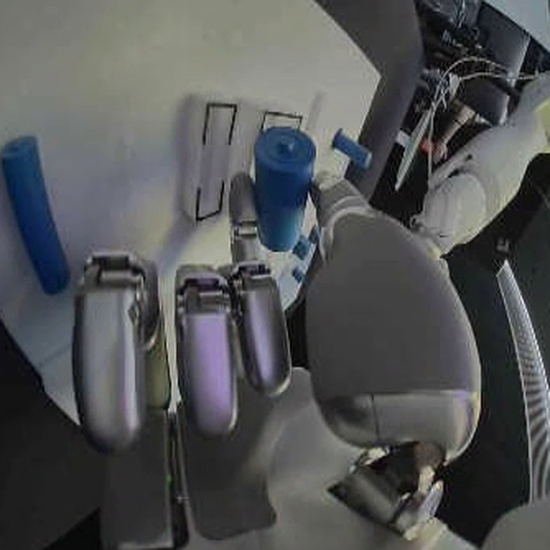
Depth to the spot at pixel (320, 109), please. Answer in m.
about 0.18 m
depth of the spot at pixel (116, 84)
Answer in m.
about 0.06 m
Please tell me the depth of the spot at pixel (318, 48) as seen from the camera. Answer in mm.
about 131 mm
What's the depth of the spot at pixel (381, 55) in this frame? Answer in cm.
about 21 cm
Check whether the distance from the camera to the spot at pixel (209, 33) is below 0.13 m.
yes
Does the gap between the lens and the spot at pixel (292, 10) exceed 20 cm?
no
